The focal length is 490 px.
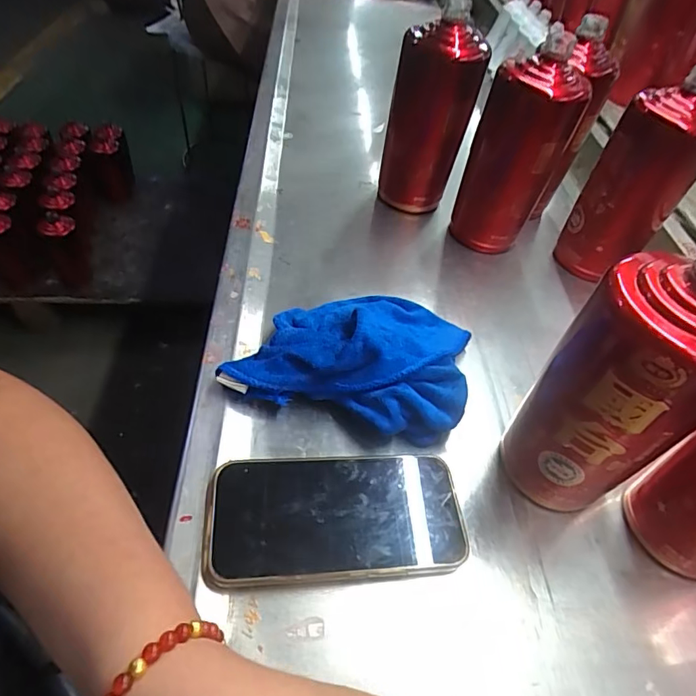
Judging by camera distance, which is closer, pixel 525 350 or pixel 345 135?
pixel 525 350

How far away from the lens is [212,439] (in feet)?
1.13

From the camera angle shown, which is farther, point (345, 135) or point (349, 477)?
point (345, 135)

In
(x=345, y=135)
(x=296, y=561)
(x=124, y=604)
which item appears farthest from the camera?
(x=345, y=135)

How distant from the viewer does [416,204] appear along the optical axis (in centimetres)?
54.3

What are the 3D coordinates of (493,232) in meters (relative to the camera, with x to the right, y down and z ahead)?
(0.148, -0.118, 0.501)

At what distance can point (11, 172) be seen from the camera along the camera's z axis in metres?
1.09

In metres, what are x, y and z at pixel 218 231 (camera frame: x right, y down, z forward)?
(-0.380, -0.344, 1.449)

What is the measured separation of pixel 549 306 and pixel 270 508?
329 mm

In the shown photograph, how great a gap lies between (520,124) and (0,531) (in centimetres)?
47.5

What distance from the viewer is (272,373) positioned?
1.191 ft

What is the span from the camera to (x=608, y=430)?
26.3 cm

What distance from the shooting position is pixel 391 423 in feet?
1.12

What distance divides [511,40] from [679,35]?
0.911 ft

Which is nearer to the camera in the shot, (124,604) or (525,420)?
(124,604)

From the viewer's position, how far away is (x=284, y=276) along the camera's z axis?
1.537 ft

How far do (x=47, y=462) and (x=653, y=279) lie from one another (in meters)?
0.32

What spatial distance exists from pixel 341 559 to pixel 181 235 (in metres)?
1.36

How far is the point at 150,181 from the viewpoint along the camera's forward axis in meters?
1.40

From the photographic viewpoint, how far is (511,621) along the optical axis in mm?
293

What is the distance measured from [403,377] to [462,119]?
0.982ft

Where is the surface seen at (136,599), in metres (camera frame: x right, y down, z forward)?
(-0.081, 0.097, 0.189)

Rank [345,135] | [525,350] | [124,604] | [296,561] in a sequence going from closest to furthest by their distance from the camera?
1. [124,604]
2. [296,561]
3. [525,350]
4. [345,135]
